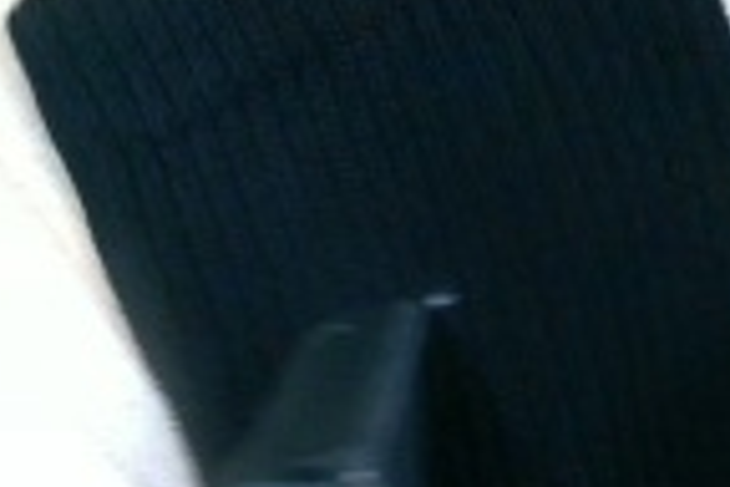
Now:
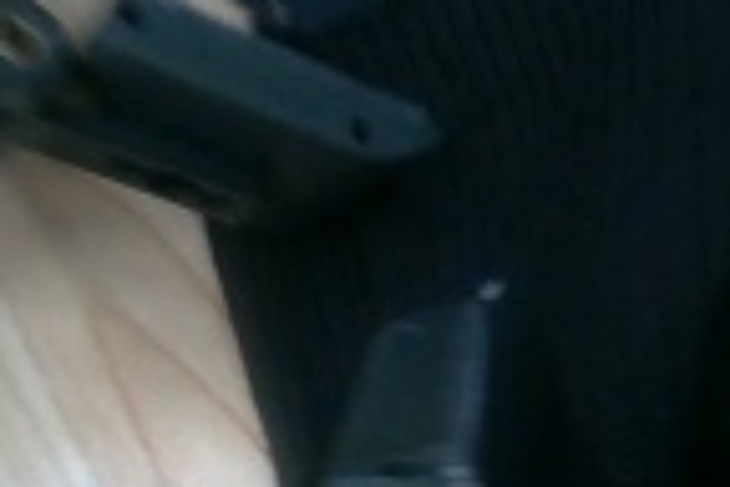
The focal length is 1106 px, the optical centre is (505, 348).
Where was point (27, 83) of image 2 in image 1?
moved
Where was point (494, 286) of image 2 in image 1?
moved
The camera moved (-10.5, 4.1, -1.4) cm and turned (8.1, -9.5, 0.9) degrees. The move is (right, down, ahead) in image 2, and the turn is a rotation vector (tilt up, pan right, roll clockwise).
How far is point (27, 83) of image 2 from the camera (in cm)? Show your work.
In image 1: it moved, so can't triangulate
Depth by eye ≈ 10.2 cm
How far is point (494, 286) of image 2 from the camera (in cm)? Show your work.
In image 1: it moved, so can't triangulate
Depth by eye ≈ 12.0 cm
